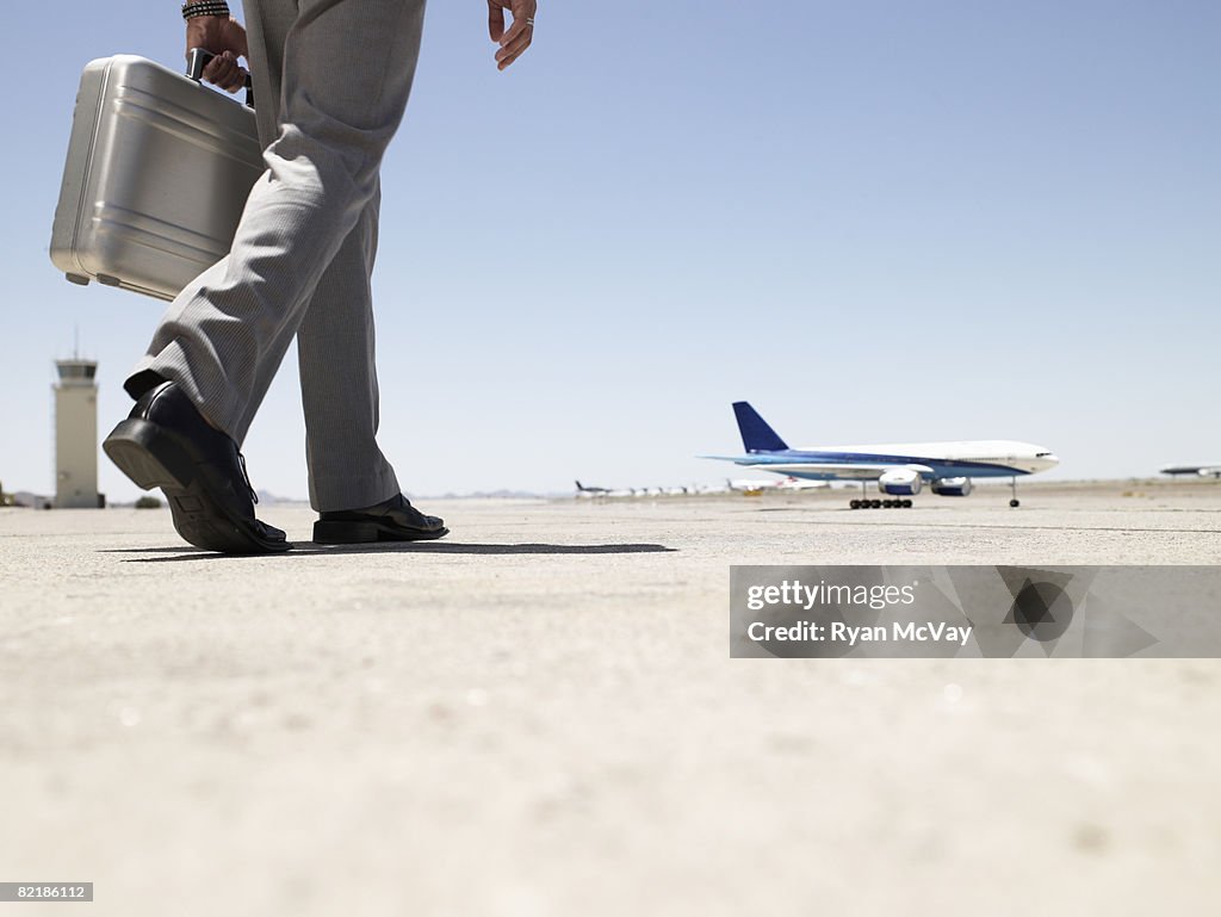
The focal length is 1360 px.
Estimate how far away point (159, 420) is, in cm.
172.3
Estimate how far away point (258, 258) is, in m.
1.846
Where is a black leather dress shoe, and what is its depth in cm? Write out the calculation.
Pixel: (192, 472)
Edges: (136, 402), (262, 553)
Size in pixels = √((262 − 136)² + (553 − 402)²) = 197 px
True size ≈ 25.7 cm
Distance from the camera = focal length × true size / size in pixels = 1360 × 25.7 / 197 = 177.4 cm
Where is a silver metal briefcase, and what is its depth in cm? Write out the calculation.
Pixel: (152, 177)
Edges: (122, 287), (196, 53)
Size in pixels = √((196 − 122)² + (287 − 53)²) = 245 px
True size ≈ 36.4 cm
Distance from the camera = focal length × true size / size in pixels = 1360 × 36.4 / 245 = 202.1 cm
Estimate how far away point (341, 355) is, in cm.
222.5
